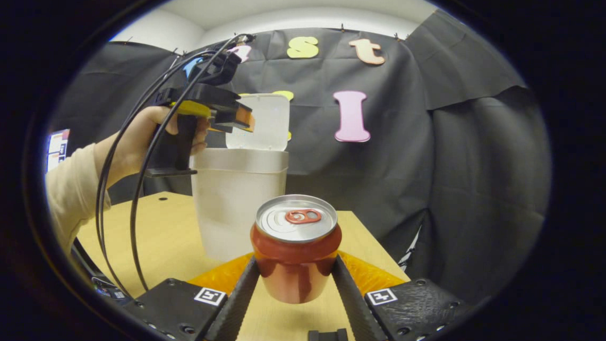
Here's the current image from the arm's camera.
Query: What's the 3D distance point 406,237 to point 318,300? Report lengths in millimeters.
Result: I'd say 751 millimeters.
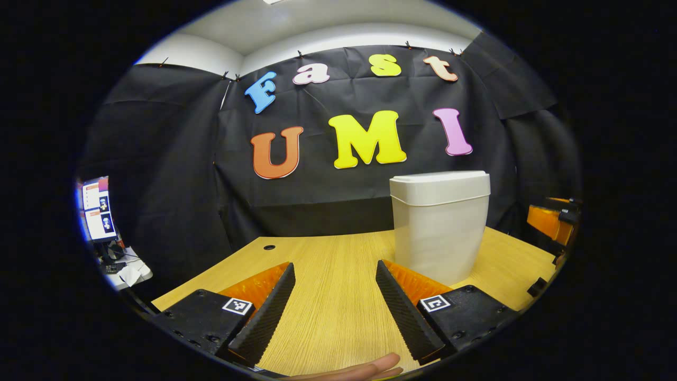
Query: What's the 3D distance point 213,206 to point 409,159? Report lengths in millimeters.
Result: I'd say 1037 millimeters.
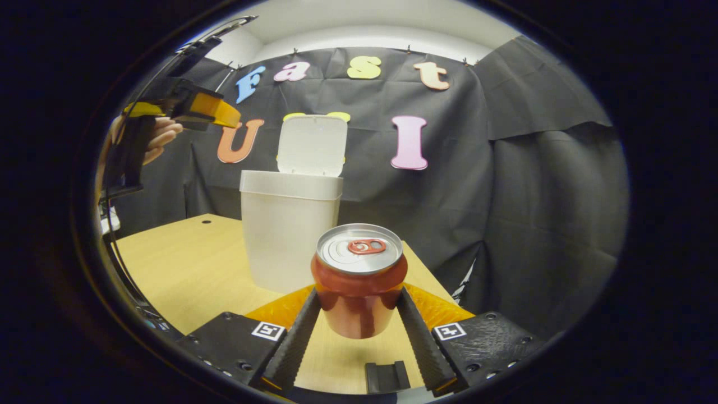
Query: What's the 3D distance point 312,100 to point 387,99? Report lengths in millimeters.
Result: I'd say 400 millimeters.
